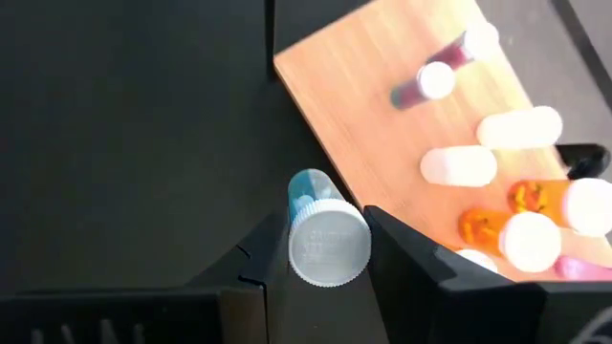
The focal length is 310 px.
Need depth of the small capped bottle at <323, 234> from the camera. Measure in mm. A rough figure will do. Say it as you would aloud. Ninety-one millimetres
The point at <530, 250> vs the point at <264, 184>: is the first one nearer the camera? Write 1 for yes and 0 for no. 1
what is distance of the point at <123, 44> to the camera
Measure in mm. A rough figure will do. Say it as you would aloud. Three hundred six millimetres
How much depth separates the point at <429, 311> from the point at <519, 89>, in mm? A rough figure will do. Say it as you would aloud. Two hundred forty-one millimetres
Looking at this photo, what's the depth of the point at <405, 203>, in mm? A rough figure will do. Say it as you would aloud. Two hundred ninety-two millimetres
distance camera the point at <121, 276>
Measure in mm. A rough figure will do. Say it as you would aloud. Three hundred seven millimetres
